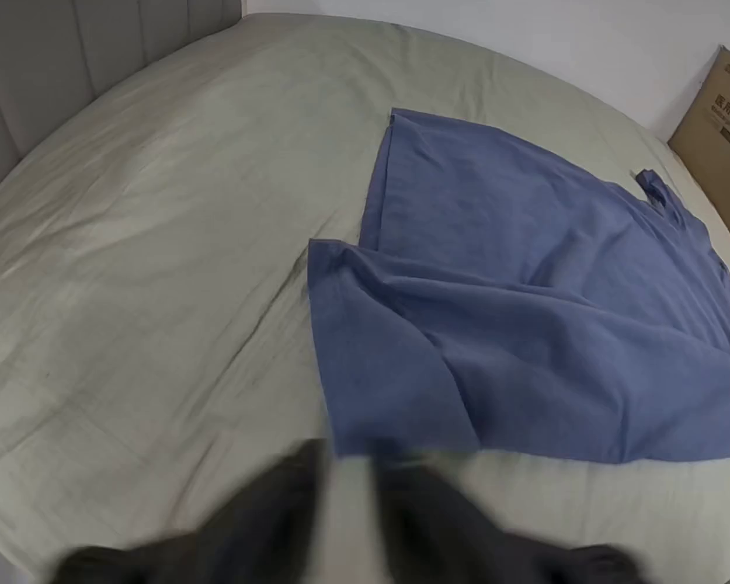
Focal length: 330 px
Prompt: How far does pixel (120, 343) lie from the point of view of this shot? Report lengths in centimeters. Round it.
Response: 16 cm

Prompt: How far apart, point to point, are pixel (529, 518) and pixel (171, 378)? Report lengths in centimeters. Round it.
Response: 21 cm

Prompt: Guess how far pixel (69, 429) is from the lens. Report lengths in centimeters. Round it.
Response: 12 cm

Prompt: What's the as-the-crow-flies distance from pixel (614, 394) to pixel (370, 414)? Report lengths in centimeters. Round it.
Response: 17 cm

Prompt: What depth does the camera see pixel (614, 394) at? Report lengths in centimeters. Round it.
Response: 18 cm

